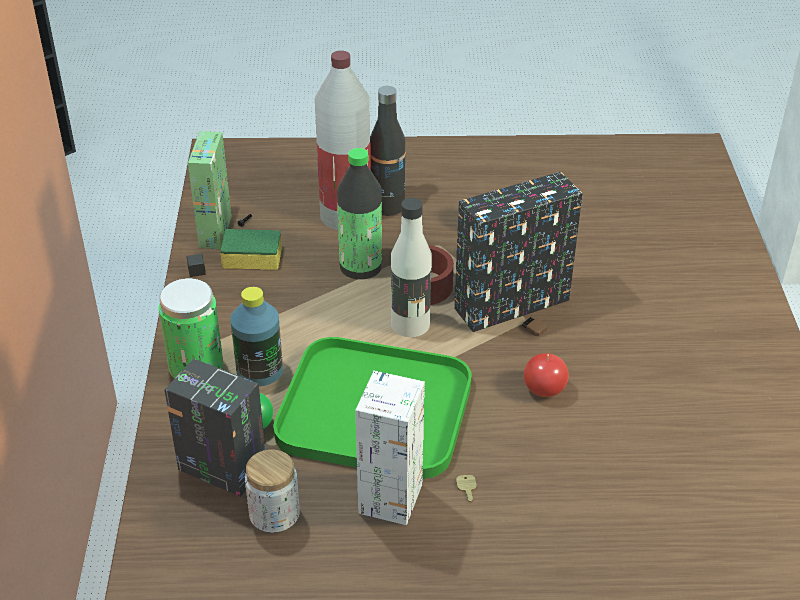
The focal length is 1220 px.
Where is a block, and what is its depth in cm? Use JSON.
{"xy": [196, 265], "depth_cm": 195.8}
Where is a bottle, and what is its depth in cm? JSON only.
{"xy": [359, 219], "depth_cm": 188.8}
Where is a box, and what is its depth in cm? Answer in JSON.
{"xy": [516, 250], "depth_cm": 180.3}
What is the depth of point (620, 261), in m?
2.006
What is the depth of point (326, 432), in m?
1.710
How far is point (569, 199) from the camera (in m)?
1.788
